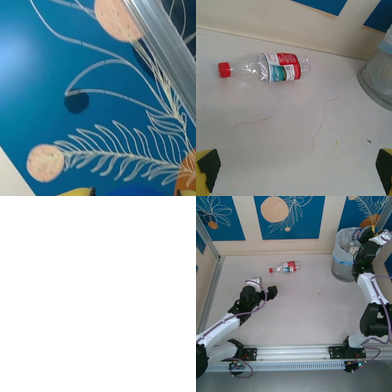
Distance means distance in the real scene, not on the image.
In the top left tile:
The vector from pixel (148,134) to pixel (186,142) has a length of 7 centimetres.
The z-distance from the camera to pixel (46,21) is 39 centimetres.
The camera sees pixel (186,142) at a depth of 41 centimetres.
Along the camera's viewing axis, pixel (55,173) is 37 centimetres out.
The depth of pixel (148,134) is 40 centimetres.
The image puts pixel (144,152) at a depth of 40 centimetres.
